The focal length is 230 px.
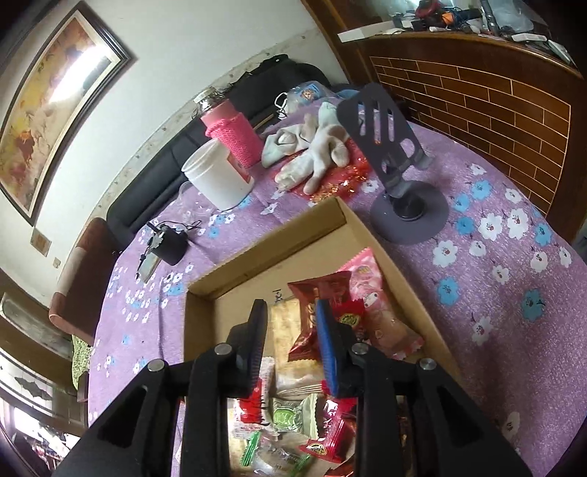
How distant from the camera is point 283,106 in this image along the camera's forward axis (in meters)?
1.111

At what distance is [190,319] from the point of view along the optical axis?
229mm

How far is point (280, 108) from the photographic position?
3.705ft

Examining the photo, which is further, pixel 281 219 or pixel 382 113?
pixel 281 219

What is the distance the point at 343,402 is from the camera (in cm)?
11.8

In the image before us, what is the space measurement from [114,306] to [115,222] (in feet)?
4.147

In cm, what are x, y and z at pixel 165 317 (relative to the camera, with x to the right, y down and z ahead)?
(-19.5, 10.9, 29.7)

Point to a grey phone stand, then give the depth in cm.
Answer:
(400, 172), 15.9 cm

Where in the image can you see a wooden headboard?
[477, 91]

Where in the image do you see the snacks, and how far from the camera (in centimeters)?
(307, 319), 16.0 centimeters

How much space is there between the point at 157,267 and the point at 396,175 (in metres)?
0.462

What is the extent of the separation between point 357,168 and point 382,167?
99mm

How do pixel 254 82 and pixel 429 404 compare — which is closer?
pixel 429 404

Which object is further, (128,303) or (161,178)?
(161,178)

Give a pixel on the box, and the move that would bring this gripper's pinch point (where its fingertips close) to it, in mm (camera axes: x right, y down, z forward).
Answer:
(271, 238), offset (-21, -45, 97)

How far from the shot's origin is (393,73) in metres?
0.727

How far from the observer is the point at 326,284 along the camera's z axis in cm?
17.3

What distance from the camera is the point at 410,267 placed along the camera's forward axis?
0.173 metres

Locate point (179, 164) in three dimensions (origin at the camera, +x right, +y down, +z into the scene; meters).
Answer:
(-0.709, -0.521, 1.231)

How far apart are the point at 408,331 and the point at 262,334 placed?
9.8cm

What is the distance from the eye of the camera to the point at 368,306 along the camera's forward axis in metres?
0.150
